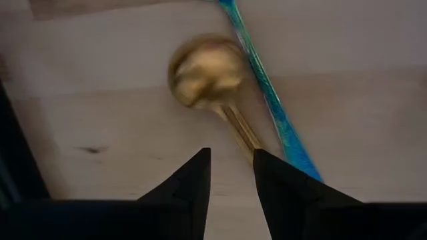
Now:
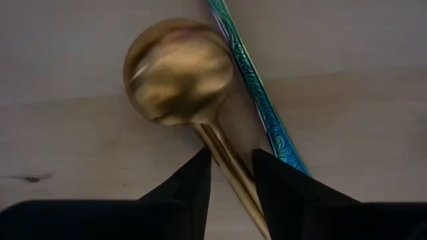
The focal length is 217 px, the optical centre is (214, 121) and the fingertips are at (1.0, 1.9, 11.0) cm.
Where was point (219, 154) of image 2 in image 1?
[234, 127]
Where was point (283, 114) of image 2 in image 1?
[287, 102]
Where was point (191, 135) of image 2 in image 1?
[214, 116]
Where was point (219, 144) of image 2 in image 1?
[234, 119]
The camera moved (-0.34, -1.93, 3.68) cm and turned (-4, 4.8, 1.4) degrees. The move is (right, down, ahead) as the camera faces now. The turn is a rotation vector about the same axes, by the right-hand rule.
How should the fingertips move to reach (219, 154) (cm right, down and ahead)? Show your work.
Match in image 1: (234, 127)
Lens distortion: small
With the camera's turn undone = (234, 127) rotated by (4, -4.8, -1.4) degrees = (216, 112)
Disparity in y = 112 − 154 = -42 px
Pixels from centre = 112 − 121 = -9 px
Depth = (focal length × move down − pixels from centre × move ahead) ÷ disparity = (217 × (-1.93) − (-9) × 3.68) ÷ (-42) = (-418.81 − (-33.12)) ÷ (-42) = -385.69 ÷ (-42) = 9.2 cm
Right of the camera = (x − centre x) × depth ÷ focal length = (219 − 214) × 9.2 ÷ 217 = 0.2 cm
Down from the camera = (y − centre y) × depth ÷ focal length = (154 − 121) × 9.2 ÷ 217 = 1.4 cm
From the fingertips = (right, down, depth) − fingertips = (0.2, 1.4, 9.2) − (1.0, 1.9, 11.0) = (-0.8, -0.5, -1.8) cm
Between the fingers? maybe
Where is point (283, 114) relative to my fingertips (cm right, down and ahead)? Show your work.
Match in image 1: (287, 102)
Lens distortion: small
With the camera's turn undone = (287, 102) rotated by (4, -4.8, -1.4) degrees = (267, 86)
Disparity in y = 86 − 114 = -28 px
Pixels from centre = 86 − 121 = -35 px
Depth = (focal length × move down − pixels from centre × move ahead) ÷ disparity = (217 × (-1.93) − (-35) × 3.68) ÷ (-28) = (-418.81 − (-128.8)) ÷ (-28) = -290.01 ÷ (-28) = 10.4 cm
Right of the camera = (x − centre x) × depth ÷ focal length = (283 − 214) × 10.4 ÷ 217 = 3.3 cm
Down from the camera = (y − centre y) × depth ÷ focal length = (114 − 121) × 10.4 ÷ 217 = -0.3 cm
From the fingertips = (right, down, depth) − fingertips = (3.3, -0.3, 10.4) − (1.0, 1.9, 11.0) = (2.3, -2.2, -0.6) cm
Between the fingers? no
